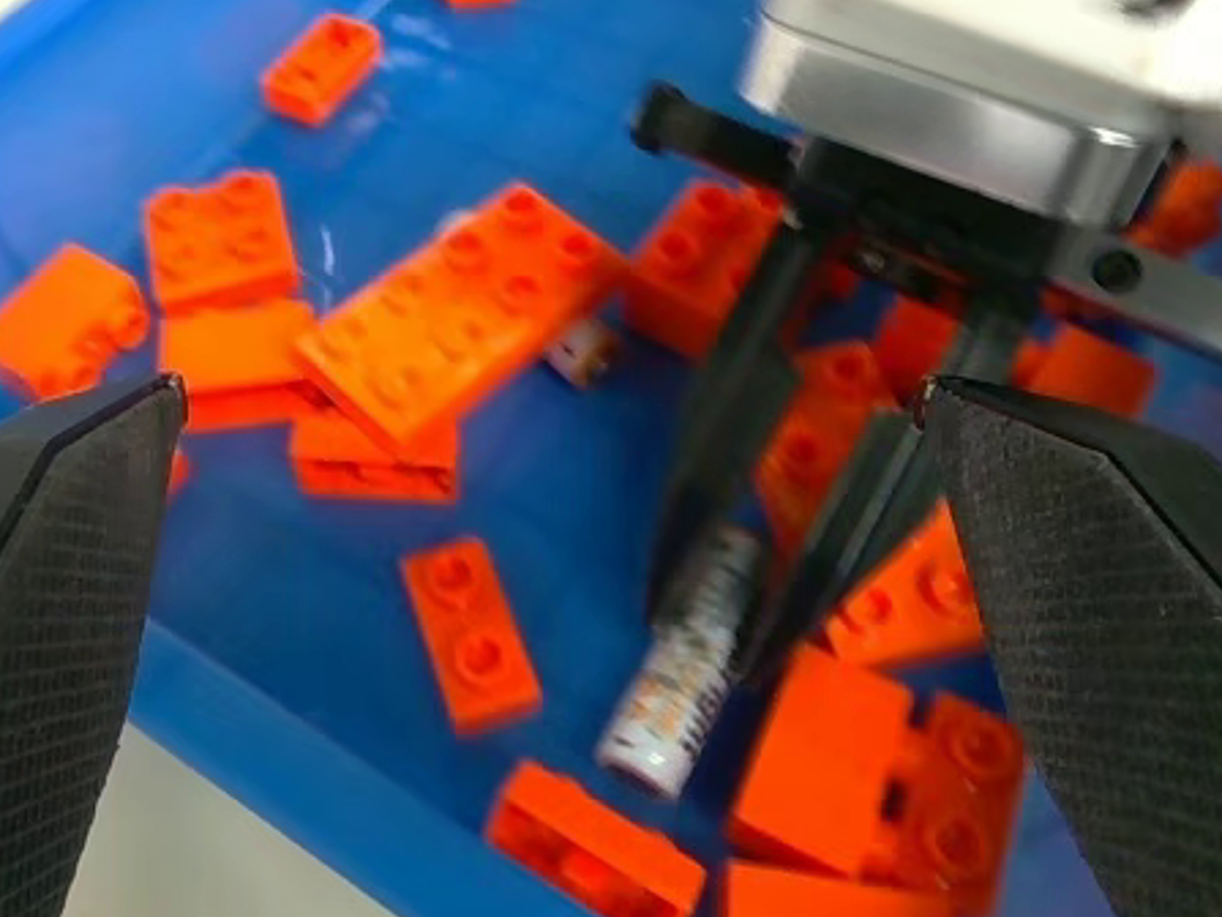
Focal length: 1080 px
quick one: does the silver battery move right or left to get to the small orange brick at pixel (484, 667)?
=> left
Is the silver battery narrow enough to grasp if the fingers open to 30 mm?
=> yes
Is the small orange brick at pixel (484, 667) narrow enough for fingers limited to a 30 mm opening?
=> yes
